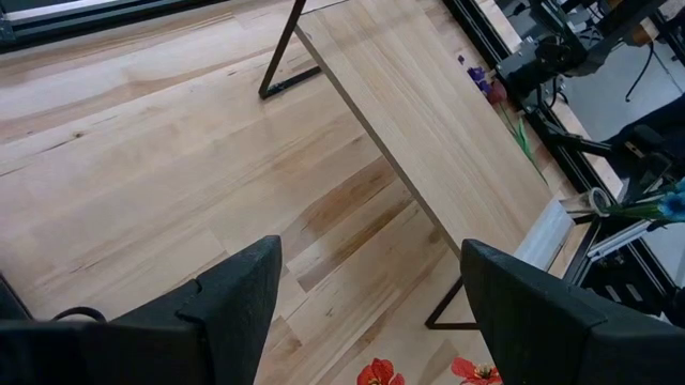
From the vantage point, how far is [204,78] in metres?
0.453

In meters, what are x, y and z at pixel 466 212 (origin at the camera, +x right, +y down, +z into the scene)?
(0.134, 0.018, 0.382)

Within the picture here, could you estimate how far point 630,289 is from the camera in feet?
2.490

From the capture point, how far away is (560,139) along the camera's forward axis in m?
0.732

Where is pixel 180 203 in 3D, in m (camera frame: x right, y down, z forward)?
(-0.187, 0.009, 0.394)

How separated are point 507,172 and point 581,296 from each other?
401 mm

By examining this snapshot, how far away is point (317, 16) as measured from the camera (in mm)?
369

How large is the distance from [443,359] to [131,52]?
572 mm

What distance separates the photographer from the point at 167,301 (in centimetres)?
6.3

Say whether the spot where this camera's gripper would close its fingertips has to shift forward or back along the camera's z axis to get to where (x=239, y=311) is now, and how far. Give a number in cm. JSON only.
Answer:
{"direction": "back", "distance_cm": 3.9}

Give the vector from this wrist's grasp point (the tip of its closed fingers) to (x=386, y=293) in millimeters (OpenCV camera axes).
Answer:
(48, 115, 365)

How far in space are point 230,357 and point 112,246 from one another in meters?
0.358

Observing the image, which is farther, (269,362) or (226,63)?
(226,63)

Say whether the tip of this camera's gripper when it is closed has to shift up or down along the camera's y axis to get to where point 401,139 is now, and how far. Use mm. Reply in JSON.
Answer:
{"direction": "up", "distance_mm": 79}

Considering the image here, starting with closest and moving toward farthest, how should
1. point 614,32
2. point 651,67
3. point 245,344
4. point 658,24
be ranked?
point 245,344 → point 614,32 → point 658,24 → point 651,67

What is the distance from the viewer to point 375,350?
1.449 ft

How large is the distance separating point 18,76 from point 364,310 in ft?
1.539

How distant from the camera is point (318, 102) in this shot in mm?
522

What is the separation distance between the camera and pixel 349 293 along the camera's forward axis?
450 mm

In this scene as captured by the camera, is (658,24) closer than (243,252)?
No

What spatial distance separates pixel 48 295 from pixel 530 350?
40.2cm

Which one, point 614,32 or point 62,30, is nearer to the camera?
point 62,30

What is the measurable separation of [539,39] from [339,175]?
1.662 feet

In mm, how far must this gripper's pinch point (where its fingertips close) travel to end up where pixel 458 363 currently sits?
134

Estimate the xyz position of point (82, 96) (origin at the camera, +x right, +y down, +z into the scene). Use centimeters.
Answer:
(-29.2, -11.0, 38.3)

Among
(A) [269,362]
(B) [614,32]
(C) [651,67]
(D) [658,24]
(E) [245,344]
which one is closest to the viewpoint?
(E) [245,344]

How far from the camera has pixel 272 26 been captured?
1.722ft
